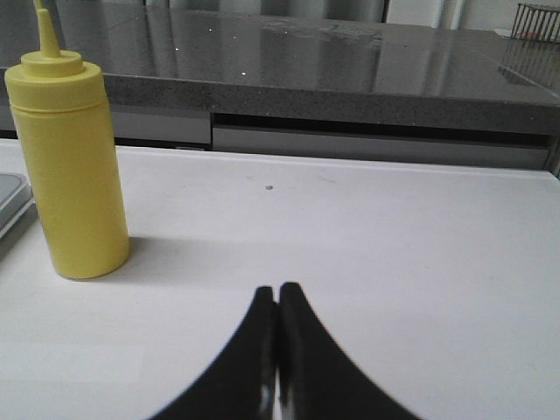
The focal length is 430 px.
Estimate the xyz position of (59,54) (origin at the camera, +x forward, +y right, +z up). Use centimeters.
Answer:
(29.1, -14.6, 9.7)

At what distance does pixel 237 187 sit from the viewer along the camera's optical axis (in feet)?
1.65

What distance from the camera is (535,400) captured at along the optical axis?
11.05 inches

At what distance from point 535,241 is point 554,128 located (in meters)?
0.19

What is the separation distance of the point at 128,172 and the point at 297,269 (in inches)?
10.14

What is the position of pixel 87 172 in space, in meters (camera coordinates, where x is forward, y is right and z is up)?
(0.310, -0.135, 0.019)

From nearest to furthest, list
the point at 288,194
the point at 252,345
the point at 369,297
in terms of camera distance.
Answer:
1. the point at 252,345
2. the point at 369,297
3. the point at 288,194

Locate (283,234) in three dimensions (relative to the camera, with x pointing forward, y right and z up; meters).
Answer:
(0.425, 0.007, -0.035)

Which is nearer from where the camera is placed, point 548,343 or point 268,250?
point 548,343

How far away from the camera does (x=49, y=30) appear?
0.932 ft

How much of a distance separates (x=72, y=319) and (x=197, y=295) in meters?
0.09

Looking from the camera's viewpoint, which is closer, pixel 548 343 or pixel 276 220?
pixel 548 343

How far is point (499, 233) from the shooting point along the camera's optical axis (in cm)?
44.9

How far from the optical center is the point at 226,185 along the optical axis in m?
0.51

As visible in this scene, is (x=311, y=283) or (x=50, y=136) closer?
(x=50, y=136)

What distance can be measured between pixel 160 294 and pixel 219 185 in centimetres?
18.6

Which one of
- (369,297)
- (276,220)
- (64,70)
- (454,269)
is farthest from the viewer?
(276,220)

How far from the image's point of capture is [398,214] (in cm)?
47.1

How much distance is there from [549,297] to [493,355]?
0.10m

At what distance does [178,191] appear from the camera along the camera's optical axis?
0.49 m

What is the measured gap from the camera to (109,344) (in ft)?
0.98

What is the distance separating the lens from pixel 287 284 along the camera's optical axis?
4.49 inches

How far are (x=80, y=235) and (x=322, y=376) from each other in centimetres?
30.3
